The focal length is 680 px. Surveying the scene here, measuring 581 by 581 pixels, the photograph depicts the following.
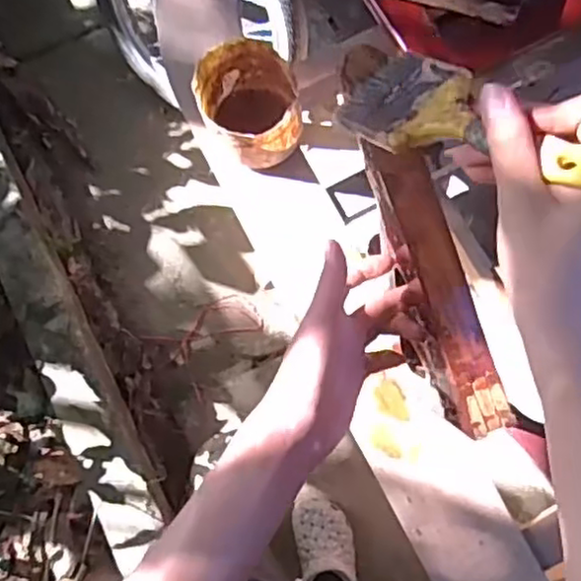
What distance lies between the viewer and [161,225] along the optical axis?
1.67m

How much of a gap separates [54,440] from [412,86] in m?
1.34

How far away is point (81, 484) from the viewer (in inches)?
56.08

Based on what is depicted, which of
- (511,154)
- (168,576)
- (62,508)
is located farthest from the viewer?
(62,508)

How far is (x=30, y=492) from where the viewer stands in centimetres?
147.5

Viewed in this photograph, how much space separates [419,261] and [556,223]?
0.492 ft

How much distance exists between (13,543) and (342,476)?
2.310 feet

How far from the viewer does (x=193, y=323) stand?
1614mm

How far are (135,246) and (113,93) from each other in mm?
400

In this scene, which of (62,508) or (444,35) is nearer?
(444,35)

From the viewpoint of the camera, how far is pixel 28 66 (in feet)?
5.85

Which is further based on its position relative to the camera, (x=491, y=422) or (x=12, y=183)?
(x=12, y=183)

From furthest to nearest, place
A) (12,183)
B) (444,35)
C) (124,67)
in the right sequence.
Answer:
(124,67) > (12,183) > (444,35)

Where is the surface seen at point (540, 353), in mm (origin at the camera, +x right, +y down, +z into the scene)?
(135, 34, 357)

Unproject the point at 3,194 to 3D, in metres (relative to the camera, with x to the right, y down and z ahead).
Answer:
(-0.644, -0.214, 1.558)

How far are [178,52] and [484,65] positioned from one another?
420 mm

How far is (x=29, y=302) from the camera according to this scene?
4.966 feet

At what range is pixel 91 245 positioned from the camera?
64.99 inches

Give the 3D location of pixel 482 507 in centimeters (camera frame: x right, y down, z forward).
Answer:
(21.7, 24.5, 74.8)

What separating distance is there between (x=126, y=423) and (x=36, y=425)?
8.72 inches

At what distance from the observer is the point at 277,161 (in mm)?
840

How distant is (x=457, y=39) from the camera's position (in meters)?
0.88

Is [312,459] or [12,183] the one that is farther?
[12,183]
